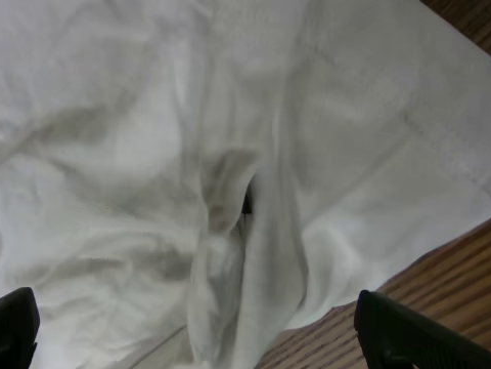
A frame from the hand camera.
Prompt: Sideways distance, fingertips to the white fabric at pixel [130, 103] in centimeters?
Response: Left 3.1 cm.

Prompt: How far ahead along the tool axis is the white fabric at pixel [130, 103] from the TCP in centimeters?
Response: 6.7 cm.

Prompt: Measure how far the white fabric at pixel [130, 103] sits above or below the gripper's centerline in the wrist view. I need it in centimeters.
Response: Up 4.4 cm.

